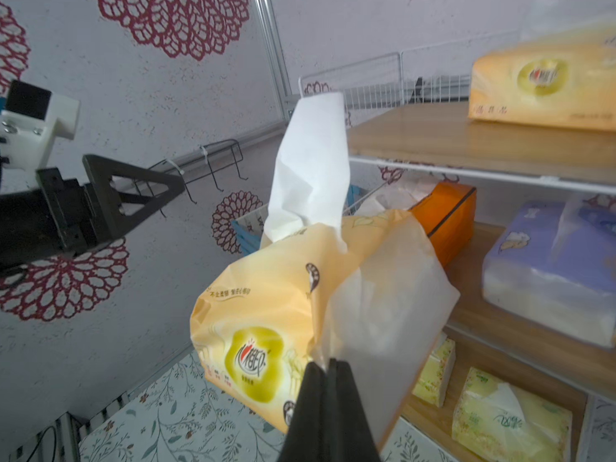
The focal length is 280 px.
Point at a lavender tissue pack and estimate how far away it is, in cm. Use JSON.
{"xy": [562, 264], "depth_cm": 23.8}
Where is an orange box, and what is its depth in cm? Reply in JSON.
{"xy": [443, 212], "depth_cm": 34.0}
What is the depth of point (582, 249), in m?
0.245
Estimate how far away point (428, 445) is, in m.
0.417
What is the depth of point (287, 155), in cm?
14.2
